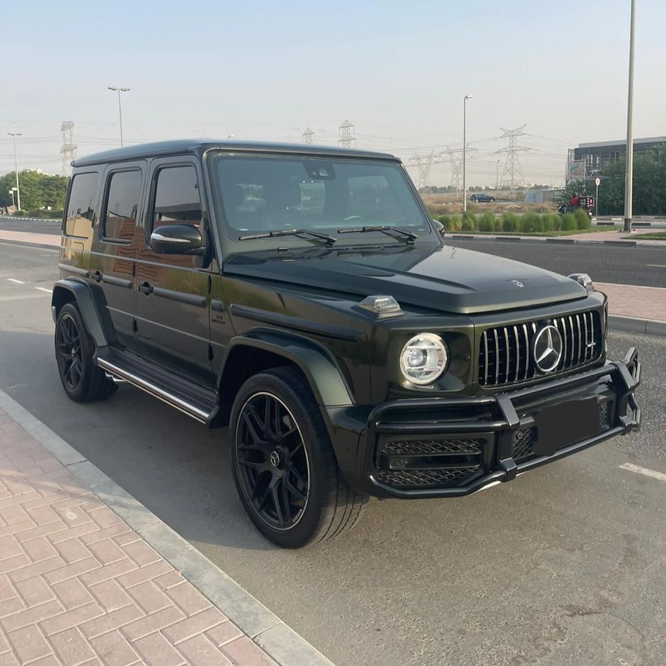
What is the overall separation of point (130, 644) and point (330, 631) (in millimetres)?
787

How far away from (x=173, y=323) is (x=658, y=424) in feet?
11.8

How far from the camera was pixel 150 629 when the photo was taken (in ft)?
9.09

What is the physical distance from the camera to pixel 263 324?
3.56 meters

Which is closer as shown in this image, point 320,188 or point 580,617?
point 580,617

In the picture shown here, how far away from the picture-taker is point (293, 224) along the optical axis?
421cm

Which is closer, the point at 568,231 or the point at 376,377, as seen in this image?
the point at 376,377

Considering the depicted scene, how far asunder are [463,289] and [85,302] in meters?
3.47

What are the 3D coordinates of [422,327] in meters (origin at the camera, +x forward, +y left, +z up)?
(2.99, -0.39, 0.03)

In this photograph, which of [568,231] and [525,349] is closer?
[525,349]

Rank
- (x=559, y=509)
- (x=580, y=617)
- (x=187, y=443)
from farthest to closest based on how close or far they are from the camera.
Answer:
(x=187, y=443) > (x=559, y=509) > (x=580, y=617)

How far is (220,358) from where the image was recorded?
155 inches

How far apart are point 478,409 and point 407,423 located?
1.09 feet

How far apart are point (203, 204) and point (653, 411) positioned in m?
3.82

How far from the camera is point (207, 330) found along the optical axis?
4.05 metres

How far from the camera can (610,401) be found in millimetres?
3537

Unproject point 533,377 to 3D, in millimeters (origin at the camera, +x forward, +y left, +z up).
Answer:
(3268, -939, -209)

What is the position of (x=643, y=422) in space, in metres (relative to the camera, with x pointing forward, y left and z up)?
(5.25, -2.35, -0.67)

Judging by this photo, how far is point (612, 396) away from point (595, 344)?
0.29 m

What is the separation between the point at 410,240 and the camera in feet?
14.7

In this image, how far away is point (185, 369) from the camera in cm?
442

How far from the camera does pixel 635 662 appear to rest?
8.58 ft

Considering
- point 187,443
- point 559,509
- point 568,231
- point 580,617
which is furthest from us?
point 568,231
